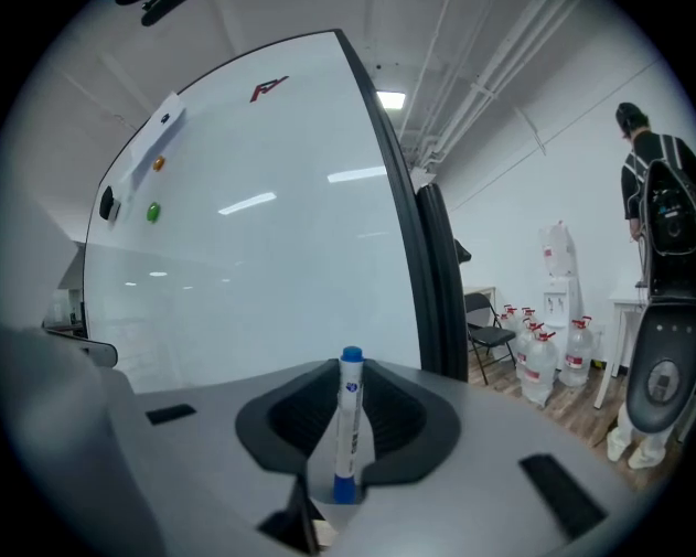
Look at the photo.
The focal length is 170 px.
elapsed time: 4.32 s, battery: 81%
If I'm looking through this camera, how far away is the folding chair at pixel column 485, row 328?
about 58.7 inches
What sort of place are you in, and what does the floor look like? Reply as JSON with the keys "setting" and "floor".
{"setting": "indoor room with white walls", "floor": "wood-look planks"}
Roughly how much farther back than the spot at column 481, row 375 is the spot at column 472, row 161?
about 24.0 inches
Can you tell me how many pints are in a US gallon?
8 pints
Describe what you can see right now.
A blue-capped white marker stands upright in my gripper in front of a large whiteboard, with a chair, big water bottles, a water dispenser and a person off to the right.
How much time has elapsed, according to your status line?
The elapsed time is 4.32 seconds.
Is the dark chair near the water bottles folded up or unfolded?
Unfolded
